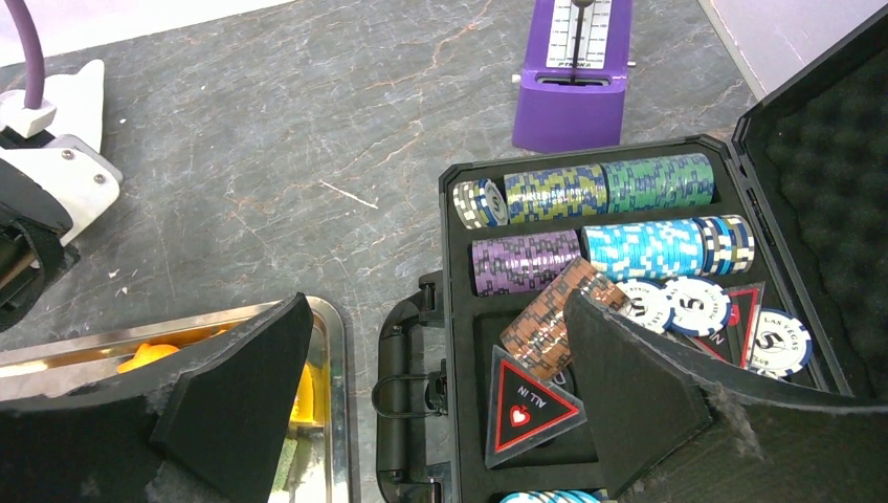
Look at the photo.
Prompt: What is the current distance between the fingertips and the black case located at (800, 167)? (in mm) Number only.
Response: 278

Prompt: How far forward, along the gripper's axis, is the purple metronome from the tips of the jaws? (in mm) Number only.
Response: 244

Prompt: How far is the purple metronome laterally from where the fingertips are? (in mm)
Response: 104 to the right

